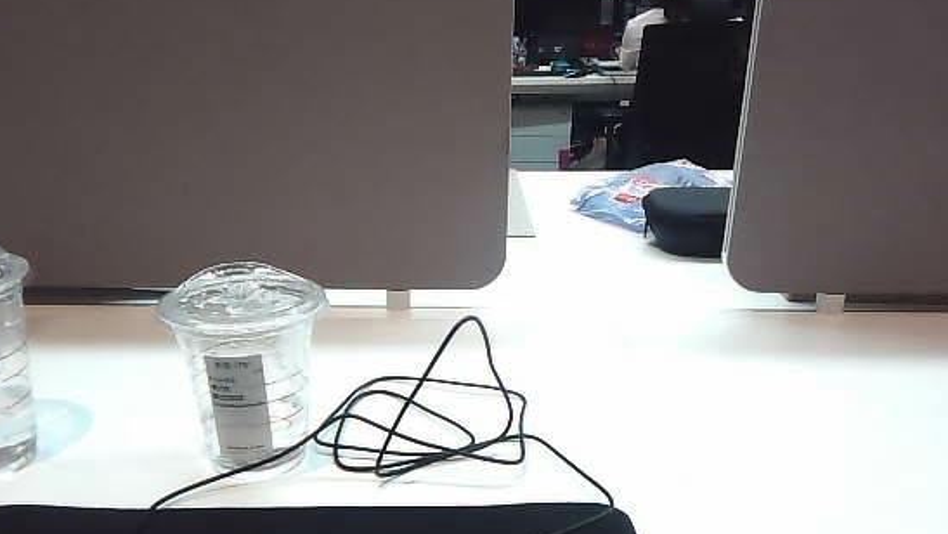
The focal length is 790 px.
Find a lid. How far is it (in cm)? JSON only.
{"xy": [233, 295], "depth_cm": 46.3}
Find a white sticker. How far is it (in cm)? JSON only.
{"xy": [238, 382], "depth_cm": 44.5}
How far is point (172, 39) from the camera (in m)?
0.657
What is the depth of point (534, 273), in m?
0.868
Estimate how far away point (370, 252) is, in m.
0.734
